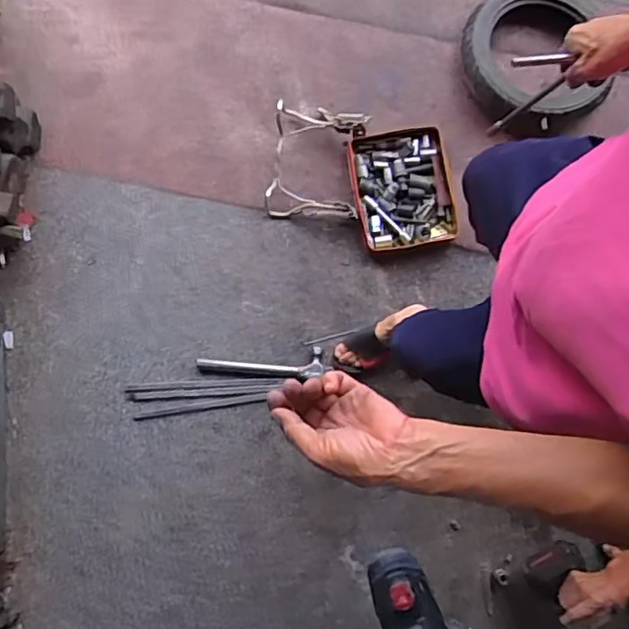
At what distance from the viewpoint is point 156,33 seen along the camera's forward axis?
1.44 metres

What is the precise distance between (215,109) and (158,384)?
0.68 meters

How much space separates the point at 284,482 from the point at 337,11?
1193mm

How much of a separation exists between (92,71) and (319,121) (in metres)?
0.56

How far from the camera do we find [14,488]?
1.28 metres

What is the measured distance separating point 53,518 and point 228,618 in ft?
1.43

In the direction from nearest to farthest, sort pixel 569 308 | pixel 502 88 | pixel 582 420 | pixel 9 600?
pixel 569 308 < pixel 582 420 < pixel 9 600 < pixel 502 88

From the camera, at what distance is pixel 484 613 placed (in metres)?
1.30

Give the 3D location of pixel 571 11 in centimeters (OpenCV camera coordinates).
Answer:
(67.3, -79.2, 154.3)

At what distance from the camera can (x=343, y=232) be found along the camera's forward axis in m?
1.44

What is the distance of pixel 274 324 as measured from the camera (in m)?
1.37

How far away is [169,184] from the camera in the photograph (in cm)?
137.7

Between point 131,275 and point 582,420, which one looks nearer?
point 582,420

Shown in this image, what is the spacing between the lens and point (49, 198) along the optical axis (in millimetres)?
1370

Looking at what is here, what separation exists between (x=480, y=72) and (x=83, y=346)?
1.15m

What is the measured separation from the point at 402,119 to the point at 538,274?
1.13 m

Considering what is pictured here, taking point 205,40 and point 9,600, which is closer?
point 9,600

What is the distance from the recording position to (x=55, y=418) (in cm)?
129.2

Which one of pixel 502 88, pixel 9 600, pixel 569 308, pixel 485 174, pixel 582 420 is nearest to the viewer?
pixel 569 308

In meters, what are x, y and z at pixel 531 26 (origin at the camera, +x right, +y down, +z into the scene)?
(0.567, -0.753, 1.542)

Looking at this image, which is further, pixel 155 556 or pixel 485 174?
pixel 155 556

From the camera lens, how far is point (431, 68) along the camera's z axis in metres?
1.51

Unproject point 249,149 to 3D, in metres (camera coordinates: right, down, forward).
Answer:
(-0.157, -0.401, 1.434)
